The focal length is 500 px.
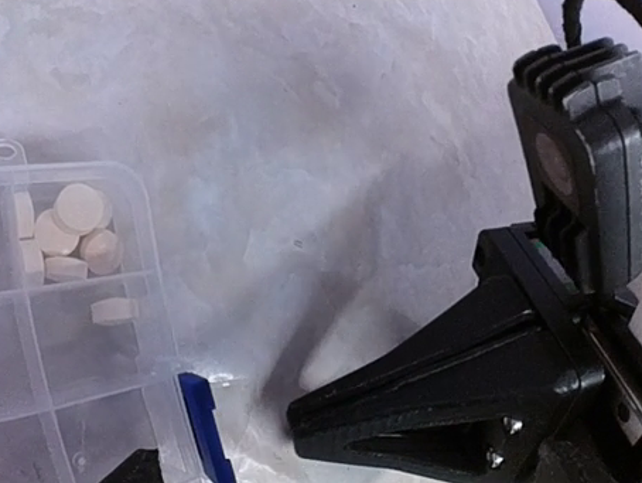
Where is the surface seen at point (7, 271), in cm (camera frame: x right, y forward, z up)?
(-7.7, 10.7, -0.8)

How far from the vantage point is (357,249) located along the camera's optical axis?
7.43 inches

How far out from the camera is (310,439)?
0.449 feet

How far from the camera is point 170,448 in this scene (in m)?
0.125

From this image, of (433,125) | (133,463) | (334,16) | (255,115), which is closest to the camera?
(133,463)

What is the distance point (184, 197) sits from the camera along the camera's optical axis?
145 mm

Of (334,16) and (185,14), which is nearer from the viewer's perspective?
(185,14)

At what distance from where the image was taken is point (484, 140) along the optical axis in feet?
0.917

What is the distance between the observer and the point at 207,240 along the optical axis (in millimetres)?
147

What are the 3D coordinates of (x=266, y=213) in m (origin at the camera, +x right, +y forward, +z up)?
(-0.018, 0.164, 0.009)

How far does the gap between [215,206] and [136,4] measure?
0.073m

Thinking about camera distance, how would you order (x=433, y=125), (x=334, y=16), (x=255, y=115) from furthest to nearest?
(x=433, y=125) → (x=334, y=16) → (x=255, y=115)

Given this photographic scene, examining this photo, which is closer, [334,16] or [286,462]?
[286,462]

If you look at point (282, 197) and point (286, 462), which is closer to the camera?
point (286, 462)

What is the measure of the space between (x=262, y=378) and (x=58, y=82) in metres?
0.106

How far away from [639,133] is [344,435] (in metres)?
0.107

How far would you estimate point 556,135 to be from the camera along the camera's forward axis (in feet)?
0.291

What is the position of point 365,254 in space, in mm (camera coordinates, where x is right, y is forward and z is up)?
(17, 191, -5)

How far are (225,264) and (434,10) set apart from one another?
0.724 ft

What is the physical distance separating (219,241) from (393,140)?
4.11 inches

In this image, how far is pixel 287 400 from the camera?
0.153m

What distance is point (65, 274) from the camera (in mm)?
117

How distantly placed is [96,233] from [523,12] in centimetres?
42.9
